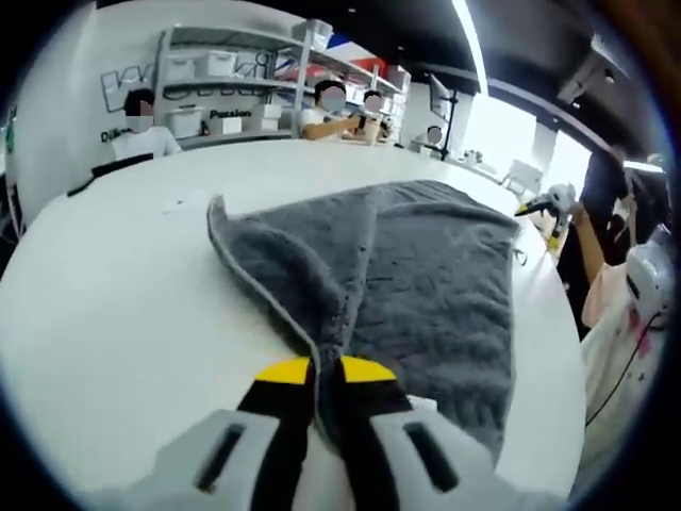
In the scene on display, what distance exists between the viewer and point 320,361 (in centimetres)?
11.2

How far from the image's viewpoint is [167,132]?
3.486 feet

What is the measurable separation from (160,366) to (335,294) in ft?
0.43

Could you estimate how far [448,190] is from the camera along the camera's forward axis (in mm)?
545

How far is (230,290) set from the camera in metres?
0.16

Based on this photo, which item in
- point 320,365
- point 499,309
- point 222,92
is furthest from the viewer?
point 222,92

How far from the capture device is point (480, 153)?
10.286ft

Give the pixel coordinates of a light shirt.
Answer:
(617, 319)

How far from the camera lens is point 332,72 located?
3.03m

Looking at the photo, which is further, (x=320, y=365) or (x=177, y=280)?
(x=177, y=280)

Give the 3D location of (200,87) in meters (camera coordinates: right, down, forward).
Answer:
(-1.586, -1.994, 1.740)

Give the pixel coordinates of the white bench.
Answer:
(117, 309)

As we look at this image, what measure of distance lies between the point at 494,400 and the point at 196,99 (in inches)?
123.14

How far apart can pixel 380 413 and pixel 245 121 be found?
302.4 centimetres

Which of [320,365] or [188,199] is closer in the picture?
[320,365]

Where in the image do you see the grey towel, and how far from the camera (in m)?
(426, 277), 0.205 m

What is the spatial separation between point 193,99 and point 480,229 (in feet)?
9.84

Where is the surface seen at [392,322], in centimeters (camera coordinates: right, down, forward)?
(3.9, 4.5, 14.4)

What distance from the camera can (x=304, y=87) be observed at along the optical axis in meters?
2.12

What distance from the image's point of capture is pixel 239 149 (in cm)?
71.6
